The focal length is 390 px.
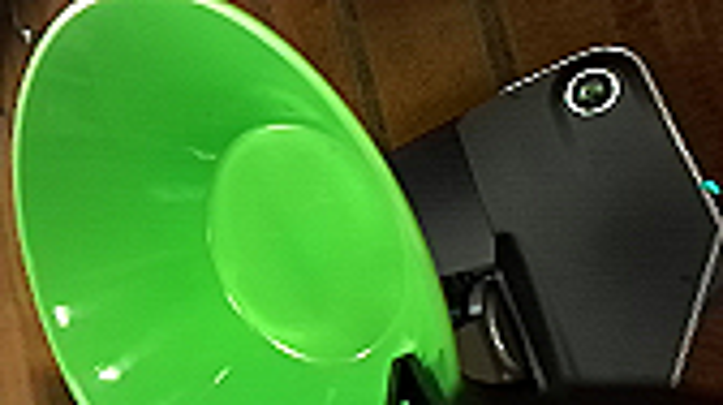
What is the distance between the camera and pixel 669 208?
0.43m

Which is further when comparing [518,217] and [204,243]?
[518,217]

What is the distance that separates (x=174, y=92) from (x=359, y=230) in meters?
0.09

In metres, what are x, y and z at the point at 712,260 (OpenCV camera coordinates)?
(0.367, 0.061, 0.405)

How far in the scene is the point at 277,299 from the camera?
0.19 m

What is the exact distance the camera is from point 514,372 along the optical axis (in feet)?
1.56

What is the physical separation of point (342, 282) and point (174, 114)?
0.10 meters

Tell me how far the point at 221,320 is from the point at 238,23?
0.14m

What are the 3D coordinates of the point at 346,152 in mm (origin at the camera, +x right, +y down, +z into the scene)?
(-6, -20, 155)

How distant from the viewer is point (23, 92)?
0.500ft

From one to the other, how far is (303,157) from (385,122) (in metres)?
0.83

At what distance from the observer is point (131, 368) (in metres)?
0.17

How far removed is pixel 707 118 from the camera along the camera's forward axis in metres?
0.63

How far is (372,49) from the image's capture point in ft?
3.14

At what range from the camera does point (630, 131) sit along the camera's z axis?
44.4 cm

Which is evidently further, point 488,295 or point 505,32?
point 505,32

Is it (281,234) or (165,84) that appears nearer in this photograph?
(165,84)

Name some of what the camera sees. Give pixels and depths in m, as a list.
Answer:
- green bowl (217,217): 0.194 m
